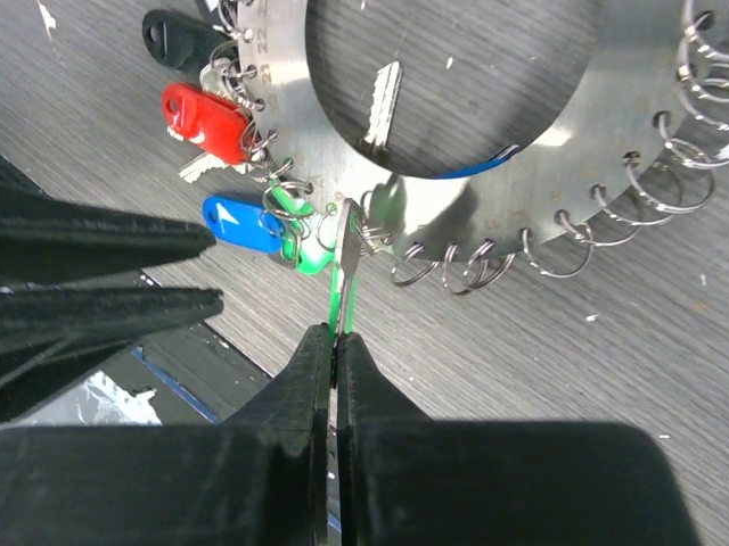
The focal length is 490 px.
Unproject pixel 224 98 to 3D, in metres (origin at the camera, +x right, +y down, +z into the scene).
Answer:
(-0.055, -0.069, 0.193)

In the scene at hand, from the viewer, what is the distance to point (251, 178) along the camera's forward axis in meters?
0.207

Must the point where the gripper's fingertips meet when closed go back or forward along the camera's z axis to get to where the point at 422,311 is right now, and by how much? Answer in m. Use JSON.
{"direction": "forward", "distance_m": 0.047}

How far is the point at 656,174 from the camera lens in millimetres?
141

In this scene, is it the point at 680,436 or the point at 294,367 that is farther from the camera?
the point at 680,436

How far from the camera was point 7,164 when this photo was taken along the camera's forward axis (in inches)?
11.32

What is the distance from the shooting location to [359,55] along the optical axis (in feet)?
0.544

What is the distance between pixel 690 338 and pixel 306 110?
0.145 metres

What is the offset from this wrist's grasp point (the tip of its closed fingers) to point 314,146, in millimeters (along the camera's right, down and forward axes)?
(-9, -66, 28)

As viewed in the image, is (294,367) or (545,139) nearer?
(294,367)

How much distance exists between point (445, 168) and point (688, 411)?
0.113 m

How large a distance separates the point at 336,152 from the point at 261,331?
107 mm

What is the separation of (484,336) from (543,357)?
22mm

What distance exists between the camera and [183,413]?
0.301 meters

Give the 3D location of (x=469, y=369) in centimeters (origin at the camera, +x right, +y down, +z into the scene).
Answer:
(4.1, 3.8, 19.6)

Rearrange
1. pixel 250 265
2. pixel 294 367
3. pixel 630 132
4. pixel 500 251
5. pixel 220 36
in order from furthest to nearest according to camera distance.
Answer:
pixel 250 265 → pixel 220 36 → pixel 500 251 → pixel 630 132 → pixel 294 367

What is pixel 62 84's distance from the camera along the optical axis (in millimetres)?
238

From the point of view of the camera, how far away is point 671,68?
0.424 ft

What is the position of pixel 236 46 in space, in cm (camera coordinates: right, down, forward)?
(-4.8, -8.4, 18.1)

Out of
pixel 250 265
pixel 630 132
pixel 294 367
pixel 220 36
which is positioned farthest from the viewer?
pixel 250 265

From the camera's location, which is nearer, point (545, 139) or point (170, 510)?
point (170, 510)

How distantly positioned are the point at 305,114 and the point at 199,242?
0.064m

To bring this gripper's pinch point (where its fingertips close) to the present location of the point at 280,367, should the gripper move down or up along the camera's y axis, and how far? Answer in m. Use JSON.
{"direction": "down", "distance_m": 0.028}

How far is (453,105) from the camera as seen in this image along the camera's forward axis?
15.8 cm

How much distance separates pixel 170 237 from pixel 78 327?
3.4 centimetres

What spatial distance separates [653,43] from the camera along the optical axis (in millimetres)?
129

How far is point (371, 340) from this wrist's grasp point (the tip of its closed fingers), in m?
0.066
